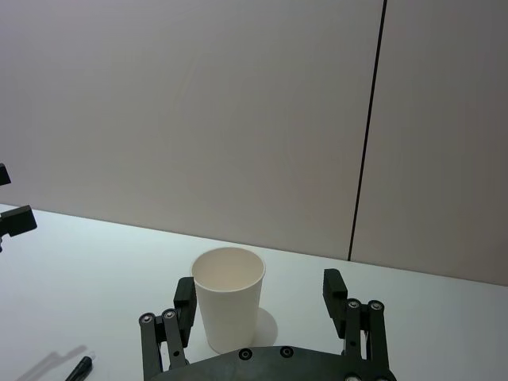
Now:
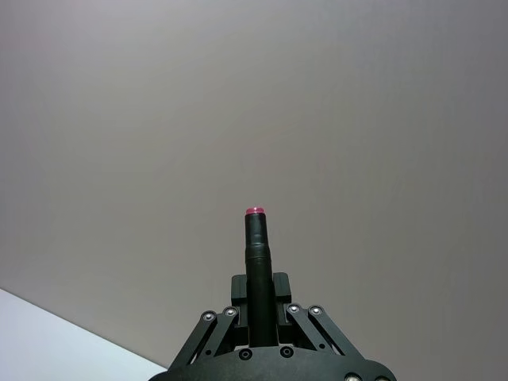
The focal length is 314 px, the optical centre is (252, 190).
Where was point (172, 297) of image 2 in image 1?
[147, 180]
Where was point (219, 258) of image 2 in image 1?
[178, 146]
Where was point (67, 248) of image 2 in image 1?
[42, 158]
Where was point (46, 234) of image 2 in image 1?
[16, 150]
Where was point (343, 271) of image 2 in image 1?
[264, 142]
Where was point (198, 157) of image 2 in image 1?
[146, 69]
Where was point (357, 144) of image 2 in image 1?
[265, 52]
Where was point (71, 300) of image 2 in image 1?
[60, 199]
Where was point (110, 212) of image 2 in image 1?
[76, 123]
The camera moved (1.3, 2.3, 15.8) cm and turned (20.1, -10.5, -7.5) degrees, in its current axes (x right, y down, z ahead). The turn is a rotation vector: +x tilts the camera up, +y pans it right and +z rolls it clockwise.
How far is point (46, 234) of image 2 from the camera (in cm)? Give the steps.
Match in image 1: (16, 150)
Lens distortion: small
With the camera's turn undone = (16, 150) rotated by (-20.1, 10.5, 7.5) degrees = (95, 236)
Parallax in x = 95 - 46 = 49 px
Pixels from centre = 95 - 252 = -157 px
Depth = (focal length * move right - pixels from centre * move ahead) / parallax = (314 * 1.3 - (-157) * 15.8) / 49 = (408.2 - (-2480.6)) / 49 = 2888.8 / 49 = 59.0 cm
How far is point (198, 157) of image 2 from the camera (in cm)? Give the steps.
Match in image 1: (146, 69)
Lens distortion: small
With the camera's turn undone = (146, 69) rotated by (-20.1, 10.5, 7.5) degrees = (220, 179)
Parallax in x = 220 - 198 = 22 px
Pixels from centre = 220 - 252 = -32 px
Depth = (focal length * move right - pixels from centre * move ahead) / parallax = (314 * 1.3 - (-32) * 15.8) / 22 = (408.2 - (-505.6)) / 22 = 913.8 / 22 = 41.5 cm
